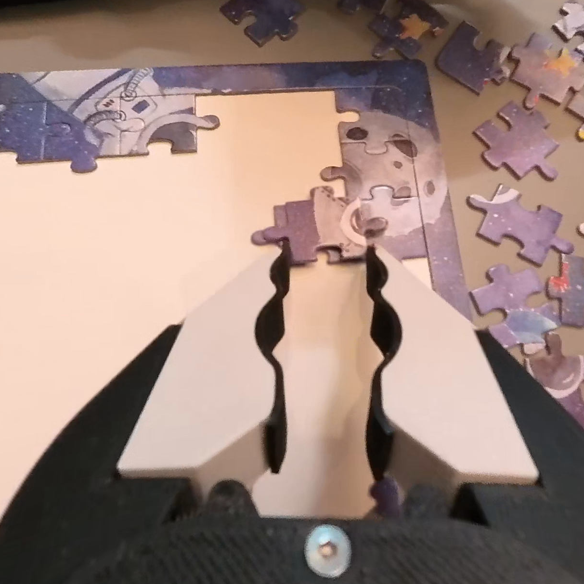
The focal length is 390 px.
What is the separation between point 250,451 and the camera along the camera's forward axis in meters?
0.070

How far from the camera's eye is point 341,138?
0.170 meters

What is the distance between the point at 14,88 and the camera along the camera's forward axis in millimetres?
179

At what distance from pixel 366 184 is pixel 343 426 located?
3.97 inches

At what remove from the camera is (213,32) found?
183 mm

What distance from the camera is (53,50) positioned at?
0.182 meters

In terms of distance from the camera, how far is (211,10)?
0.606ft

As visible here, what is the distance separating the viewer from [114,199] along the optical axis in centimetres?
16.9

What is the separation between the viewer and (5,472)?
0.489 feet

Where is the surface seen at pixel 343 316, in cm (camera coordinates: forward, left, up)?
(15.6, -2.2, -1.0)

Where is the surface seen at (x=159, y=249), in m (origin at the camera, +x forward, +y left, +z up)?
(0.164, 0.052, 0.018)

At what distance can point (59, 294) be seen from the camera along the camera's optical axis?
161 mm

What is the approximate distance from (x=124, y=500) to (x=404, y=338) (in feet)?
0.201

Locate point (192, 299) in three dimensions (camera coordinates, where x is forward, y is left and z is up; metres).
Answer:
(0.159, 0.038, -0.003)
